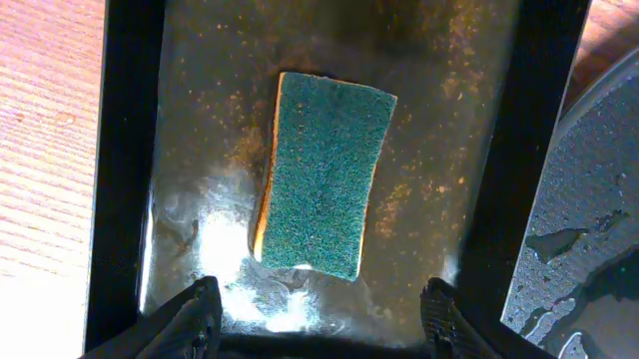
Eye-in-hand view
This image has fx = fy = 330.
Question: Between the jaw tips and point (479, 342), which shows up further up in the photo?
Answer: The jaw tips

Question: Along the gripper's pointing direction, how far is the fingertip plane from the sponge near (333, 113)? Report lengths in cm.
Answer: ~6.7 centimeters

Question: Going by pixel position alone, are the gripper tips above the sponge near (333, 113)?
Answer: No

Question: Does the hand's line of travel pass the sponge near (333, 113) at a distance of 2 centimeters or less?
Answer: No

